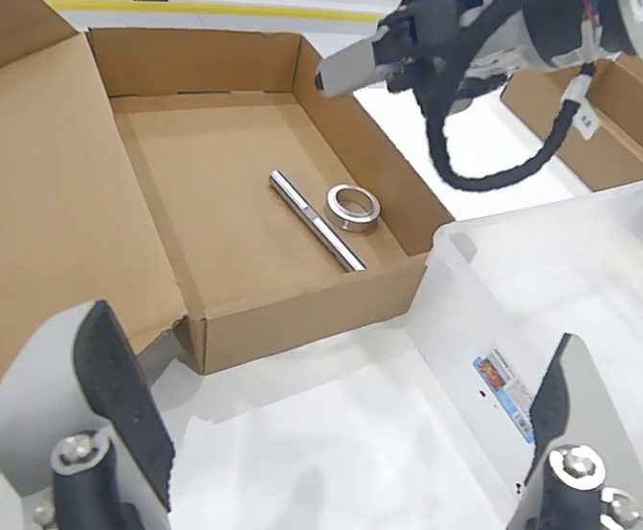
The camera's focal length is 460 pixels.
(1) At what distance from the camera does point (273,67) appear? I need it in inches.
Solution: Approximately 20.0 in.
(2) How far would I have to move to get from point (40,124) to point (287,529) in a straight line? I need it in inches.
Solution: Approximately 13.0 in.
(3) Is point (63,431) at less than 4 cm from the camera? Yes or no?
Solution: No.
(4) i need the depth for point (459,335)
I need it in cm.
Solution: Approximately 29.9 cm.
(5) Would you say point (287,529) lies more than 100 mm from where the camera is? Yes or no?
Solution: Yes.
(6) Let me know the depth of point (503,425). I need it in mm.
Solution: Approximately 278 mm.
